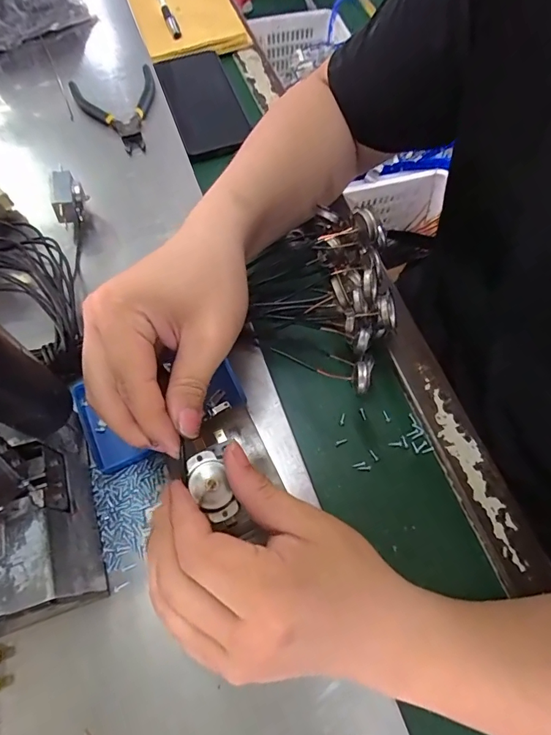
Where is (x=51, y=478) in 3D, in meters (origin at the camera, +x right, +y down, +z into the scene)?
(-0.129, 0.064, 0.248)

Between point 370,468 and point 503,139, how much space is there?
255 mm

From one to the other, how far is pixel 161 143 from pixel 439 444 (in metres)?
0.405

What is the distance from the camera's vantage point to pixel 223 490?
0.218m

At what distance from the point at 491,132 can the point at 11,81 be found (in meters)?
0.563

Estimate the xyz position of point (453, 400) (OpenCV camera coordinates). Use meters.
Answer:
(0.145, 0.027, 0.351)

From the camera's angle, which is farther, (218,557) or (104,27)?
(104,27)

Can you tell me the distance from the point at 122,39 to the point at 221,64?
16.2 centimetres

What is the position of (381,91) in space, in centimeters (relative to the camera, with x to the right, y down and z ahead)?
(7.8, -20.5, 31.9)

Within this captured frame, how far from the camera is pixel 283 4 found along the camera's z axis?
77.68 inches

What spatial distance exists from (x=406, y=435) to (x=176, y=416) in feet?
0.644

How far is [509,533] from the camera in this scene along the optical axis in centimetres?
30.9

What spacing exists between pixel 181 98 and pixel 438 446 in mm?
524

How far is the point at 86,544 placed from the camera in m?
0.259

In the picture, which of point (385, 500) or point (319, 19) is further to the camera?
point (319, 19)

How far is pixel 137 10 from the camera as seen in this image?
559mm

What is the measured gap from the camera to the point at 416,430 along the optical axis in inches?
13.51

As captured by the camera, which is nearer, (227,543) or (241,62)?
(227,543)

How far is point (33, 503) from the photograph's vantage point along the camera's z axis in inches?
8.82

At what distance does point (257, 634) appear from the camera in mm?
173

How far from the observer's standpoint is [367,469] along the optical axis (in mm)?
328

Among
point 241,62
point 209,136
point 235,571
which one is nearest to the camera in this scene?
point 235,571

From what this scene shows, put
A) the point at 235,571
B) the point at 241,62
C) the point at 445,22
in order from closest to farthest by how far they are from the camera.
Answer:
the point at 235,571
the point at 445,22
the point at 241,62
